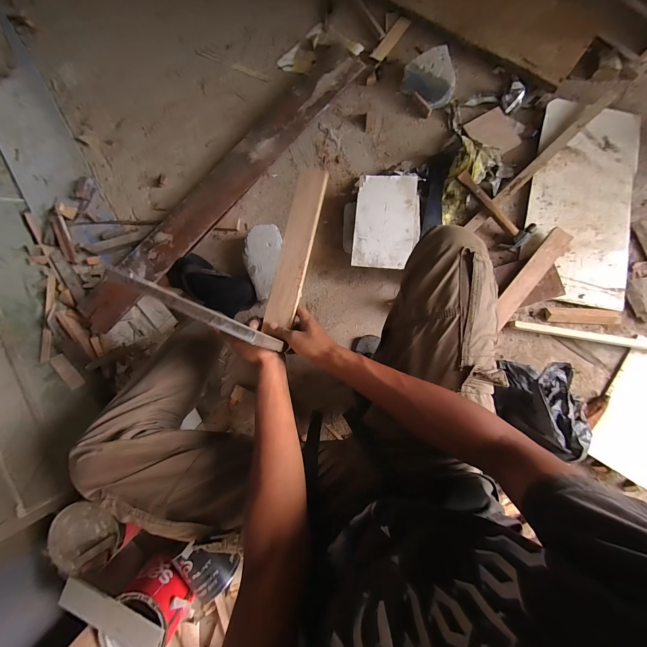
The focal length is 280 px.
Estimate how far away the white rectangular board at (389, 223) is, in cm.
70.8
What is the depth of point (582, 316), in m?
0.708
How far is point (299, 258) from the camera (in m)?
0.504
